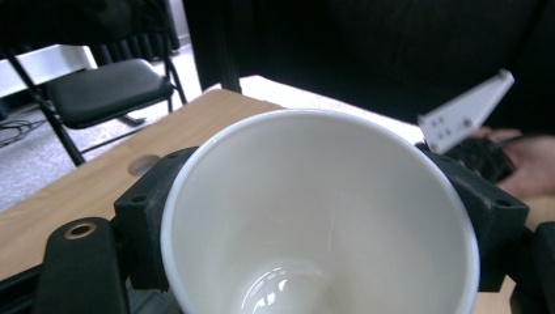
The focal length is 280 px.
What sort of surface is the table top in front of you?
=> It is a light brown table top that looks like wood.
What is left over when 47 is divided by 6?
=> The remainder is 5, since 6 times 7 is 42.
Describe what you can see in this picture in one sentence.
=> A glossy white cup fills the foreground between black gripper parts, with a wooden table, a black folding chair and a blurry hand beside a pale flat object behind it.
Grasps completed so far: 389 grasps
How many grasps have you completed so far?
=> I have completed 389 grasps so far.
Which of the white cup located at (x=314, y=216) and the point at (x=191, y=79) is at the front, depth-wise?
=> white cup located at (x=314, y=216)
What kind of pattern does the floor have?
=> The floor is pale with a fine speckled look.
Please determine whether the point at (x=278, y=21) is closer to the camera than the point at (x=378, y=72).
=> No
